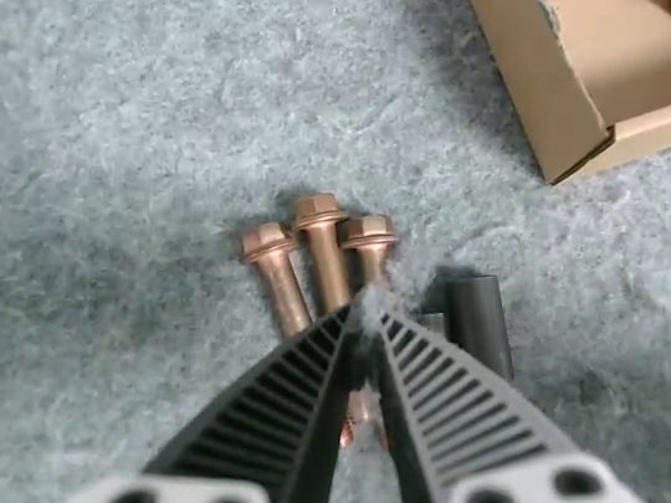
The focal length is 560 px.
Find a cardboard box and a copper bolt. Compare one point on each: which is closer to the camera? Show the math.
Cardboard box: at (611, 81), depth ≈ 21.1 cm
Copper bolt: at (370, 234), depth ≈ 18.2 cm
Depths: 18.2 < 21.1
Closer: copper bolt
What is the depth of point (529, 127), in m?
0.199
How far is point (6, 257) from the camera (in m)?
0.187
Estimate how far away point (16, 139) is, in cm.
19.6
